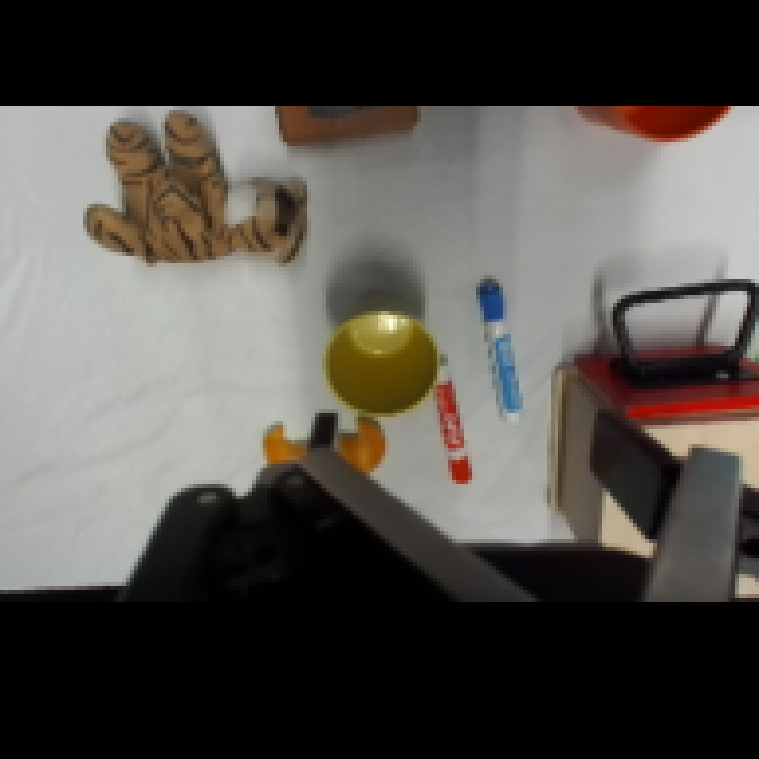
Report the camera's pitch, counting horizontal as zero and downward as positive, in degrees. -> 66
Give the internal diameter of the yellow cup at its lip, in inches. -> 2.7
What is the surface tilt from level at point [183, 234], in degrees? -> 28
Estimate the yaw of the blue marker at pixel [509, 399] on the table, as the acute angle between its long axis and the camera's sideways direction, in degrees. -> 75
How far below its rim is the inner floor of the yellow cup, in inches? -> 2.6
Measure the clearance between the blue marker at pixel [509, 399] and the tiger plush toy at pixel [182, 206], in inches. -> 5.4
